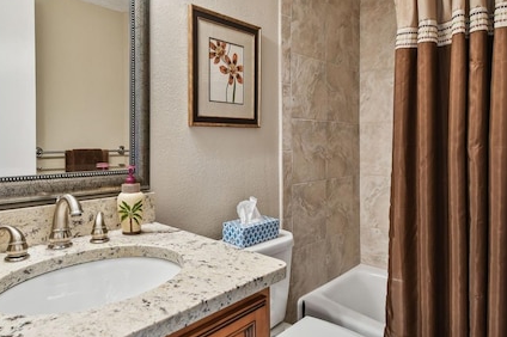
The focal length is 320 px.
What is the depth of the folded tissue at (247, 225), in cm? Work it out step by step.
Opposite edges: (222, 225), (280, 225)
True size ~ 23.6 cm
Apparent size = 280 - 222 = 58 px
Distance = focal length * true size / apparent size = 320 * 23.6 / 58 = 130.2 cm
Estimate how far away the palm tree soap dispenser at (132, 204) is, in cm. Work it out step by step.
Opposite edges: (130, 165), (130, 234)
True size ~ 21.0 cm
Apparent size = 234 - 165 = 69 px
Distance = focal length * true size / apparent size = 320 * 21.0 / 69 = 97.4 cm
